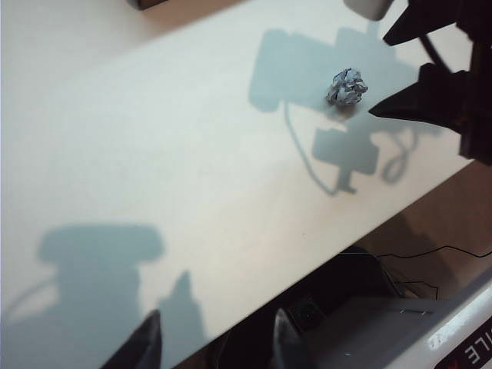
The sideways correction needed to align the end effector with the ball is 96 millimetres right.
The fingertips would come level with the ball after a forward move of 269 millimetres.
